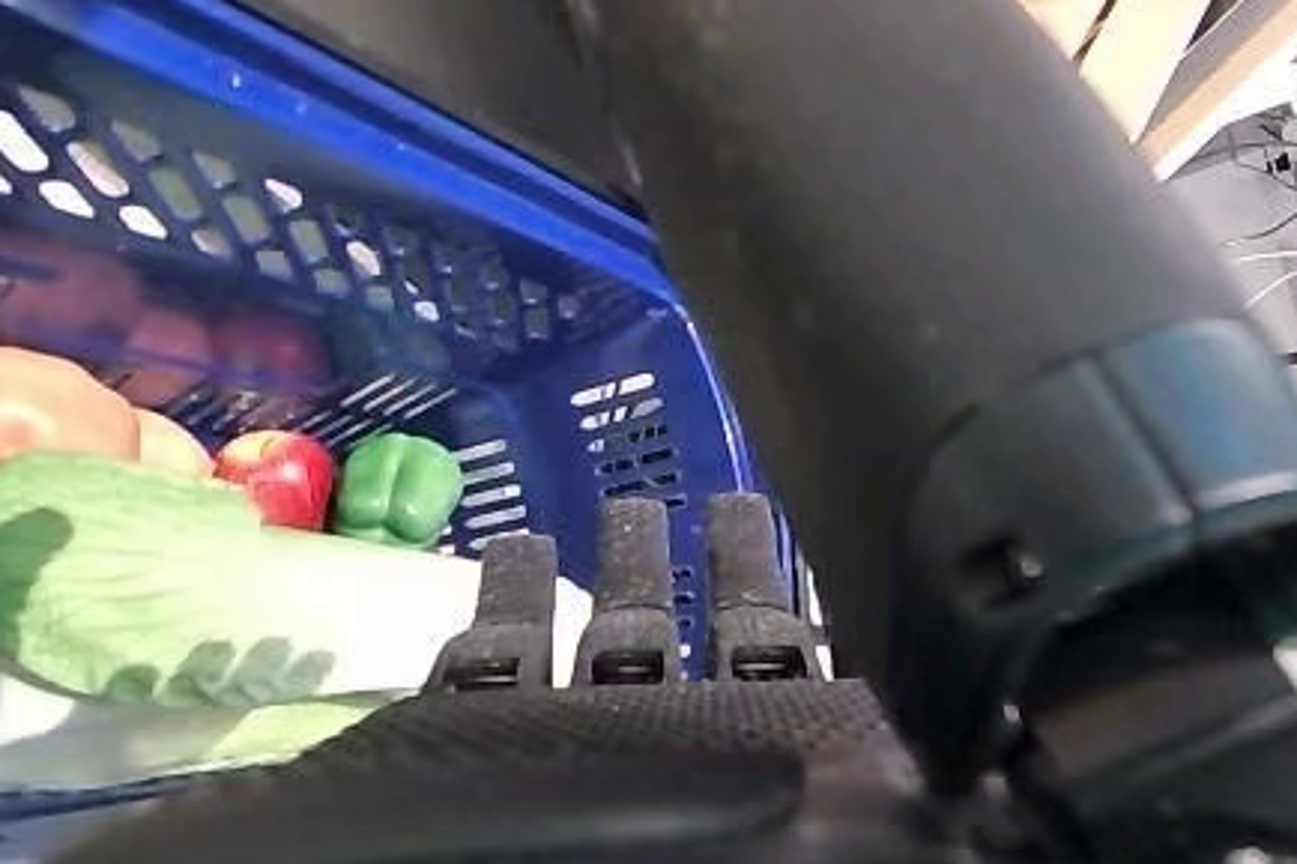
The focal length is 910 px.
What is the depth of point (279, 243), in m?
0.397
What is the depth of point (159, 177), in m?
0.342
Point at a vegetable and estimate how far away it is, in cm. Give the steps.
Position in the image: (401, 479)
Edges: (343, 478), (457, 501)
Apparent size = sqrt((457 - 343)^2 + (501 - 478)^2) = 116 px
True size: about 6.7 cm
Depth = focal length * true size / apparent size = 910 * 6.7 / 116 = 52.6 cm
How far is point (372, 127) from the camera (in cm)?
35.9
